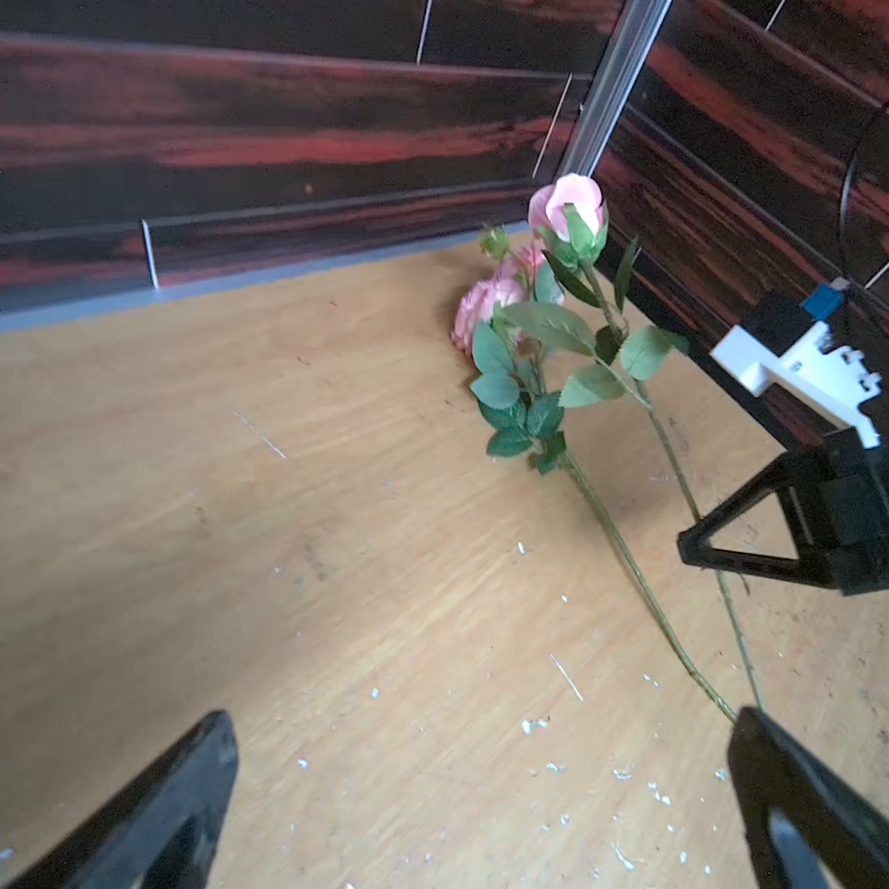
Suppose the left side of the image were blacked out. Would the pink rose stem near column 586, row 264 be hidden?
no
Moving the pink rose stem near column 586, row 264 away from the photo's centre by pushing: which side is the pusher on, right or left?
left
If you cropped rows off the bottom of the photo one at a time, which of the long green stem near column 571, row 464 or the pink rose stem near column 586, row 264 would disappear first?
the long green stem
